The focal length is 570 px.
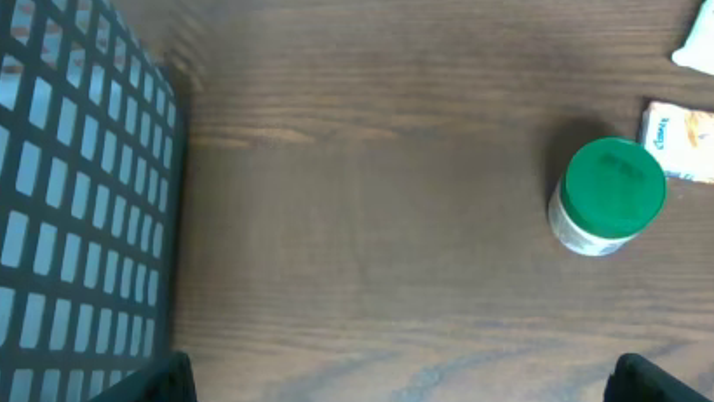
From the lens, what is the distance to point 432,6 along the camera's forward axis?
51.8 centimetres

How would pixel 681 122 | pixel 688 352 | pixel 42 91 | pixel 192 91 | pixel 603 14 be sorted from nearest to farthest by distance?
pixel 42 91
pixel 688 352
pixel 681 122
pixel 603 14
pixel 192 91

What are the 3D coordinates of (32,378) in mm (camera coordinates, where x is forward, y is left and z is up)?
(283, 155, -85)

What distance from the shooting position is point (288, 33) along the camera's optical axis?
534mm

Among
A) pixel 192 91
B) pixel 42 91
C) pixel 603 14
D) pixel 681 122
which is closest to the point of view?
pixel 42 91

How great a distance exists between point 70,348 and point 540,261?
32.5 cm

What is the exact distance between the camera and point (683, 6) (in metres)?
0.48

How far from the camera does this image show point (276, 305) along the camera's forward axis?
463 mm

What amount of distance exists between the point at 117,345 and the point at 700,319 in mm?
413

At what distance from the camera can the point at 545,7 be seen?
0.50 metres

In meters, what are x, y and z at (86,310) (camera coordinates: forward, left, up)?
(0.336, 0.154, -0.063)

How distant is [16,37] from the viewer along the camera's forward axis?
0.29 metres

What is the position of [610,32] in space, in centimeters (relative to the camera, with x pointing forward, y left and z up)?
(48.3, -22.5, 15.0)

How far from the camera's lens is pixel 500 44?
0.50 metres

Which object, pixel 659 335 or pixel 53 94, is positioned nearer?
pixel 53 94

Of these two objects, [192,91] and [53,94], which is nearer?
[53,94]

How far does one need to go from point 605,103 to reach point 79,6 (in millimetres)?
396

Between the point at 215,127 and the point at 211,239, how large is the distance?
0.10 m

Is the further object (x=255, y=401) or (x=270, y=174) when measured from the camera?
(x=270, y=174)

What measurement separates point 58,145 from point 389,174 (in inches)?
9.89

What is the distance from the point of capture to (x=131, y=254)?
39.4cm

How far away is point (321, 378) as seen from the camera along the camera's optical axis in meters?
0.44

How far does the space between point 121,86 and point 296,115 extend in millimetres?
161
